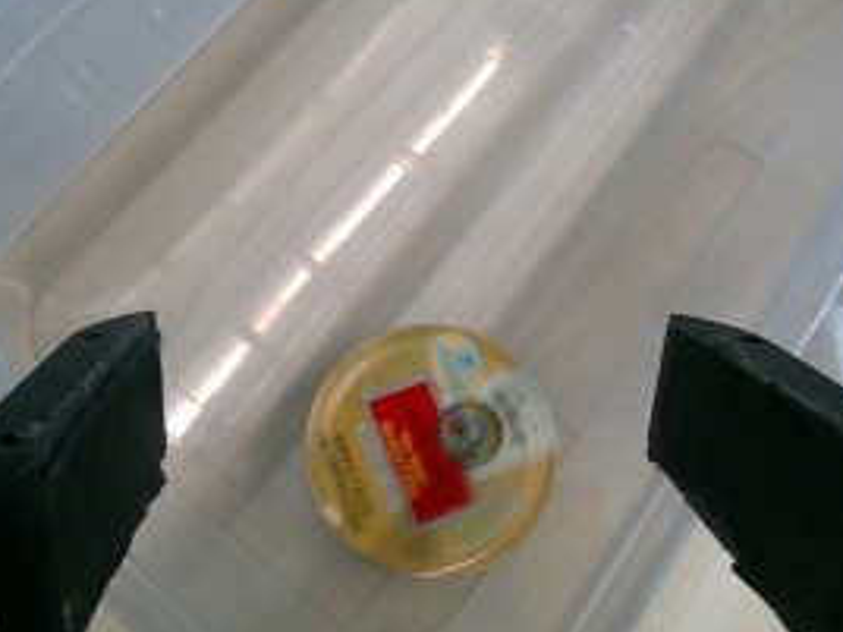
Q1. Is the measured width of the round gold candy tin at pixel (429, 426) above 12 centimetres? (yes/no)
A1. No

Q2. The round gold candy tin at pixel (429, 426) is the goal: which vertical direction on screen gets the box at pixel (309, 143) there?
A2. down

